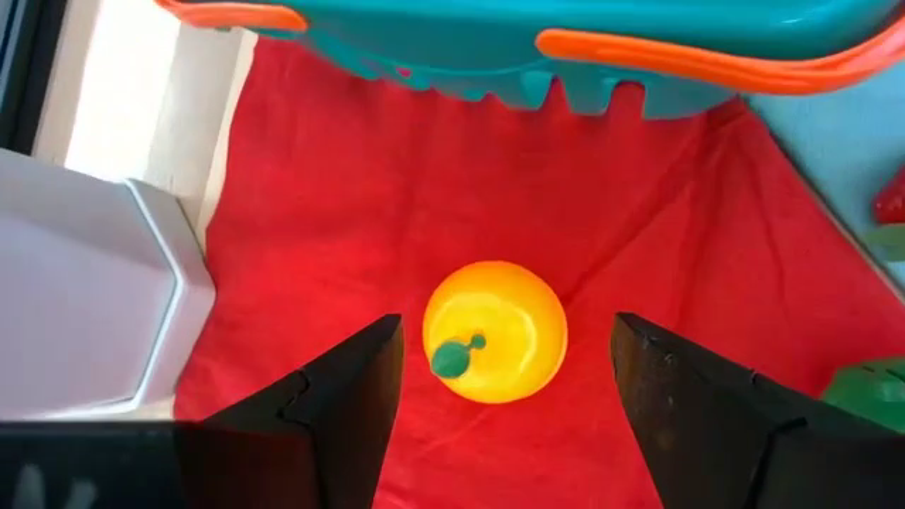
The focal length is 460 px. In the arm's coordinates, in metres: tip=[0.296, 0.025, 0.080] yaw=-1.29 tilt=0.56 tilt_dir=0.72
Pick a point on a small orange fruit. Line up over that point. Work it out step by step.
Small orange fruit: at (494, 332)
Where the gripper would land: (521, 337)
Gap right in the picture: about -0.008 m
Gap up in the picture: about 0.001 m
Picture right, in the arm's axes = (cos(yaw), sin(yaw)) = (cos(-1.29), sin(-1.29)) = (0.277, -0.961)
Picture up, in the arm's axes = (-sin(yaw), cos(yaw)) = (0.961, 0.277)
Move = gap right * picture right + gap up * picture up = -0.008 * (0.277, -0.961) + 0.001 * (0.961, 0.277) = (-0.001, 0.008) m
Goal = tip + move = (0.296, 0.025) + (-0.001, 0.008) = (0.295, 0.033) m
Distance to move = sqrt((-0.001)^2 + 0.008^2) = 0.008 m
Lined up before the move (within 0.02 m)? 0.008 < 0.02, so yes
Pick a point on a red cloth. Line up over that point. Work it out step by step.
Red cloth: at (354, 184)
Where the gripper would land: (521, 337)
Gap right in the picture: about -0.082 m
Gap up in the picture: about 0.072 m
Picture right, in the arm's axes = (cos(yaw), sin(yaw)) = (cos(-1.29), sin(-1.29)) = (0.277, -0.961)
Picture up, in the arm's axes = (-sin(yaw), cos(yaw)) = (0.961, 0.277)
Move = gap right * picture right + gap up * picture up = -0.082 * (0.277, -0.961) + 0.072 * (0.961, 0.277) = (0.046, 0.099) m
Goal = tip + move = (0.296, 0.025) + (0.046, 0.099) = (0.342, 0.124) m
Distance to move = sqrt(0.046^2 + 0.099^2) = 0.109 m
Lined up before the move (within 0.02 m)? 0.109 >= 0.02, so no
